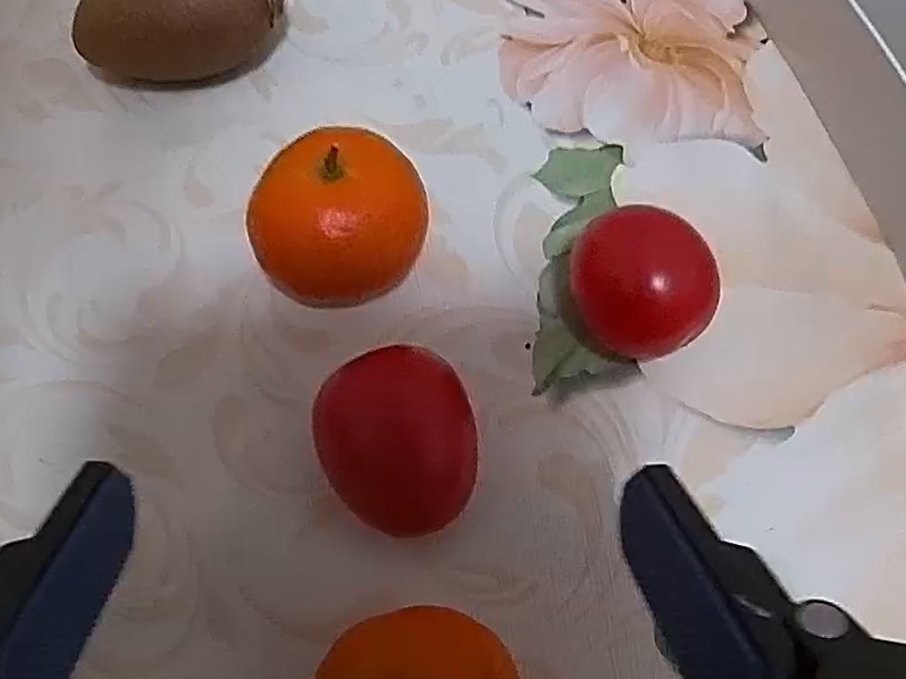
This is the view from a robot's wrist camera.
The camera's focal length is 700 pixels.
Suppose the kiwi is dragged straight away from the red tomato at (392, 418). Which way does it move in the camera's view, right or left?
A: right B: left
B
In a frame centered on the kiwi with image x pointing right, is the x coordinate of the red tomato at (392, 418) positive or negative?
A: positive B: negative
A
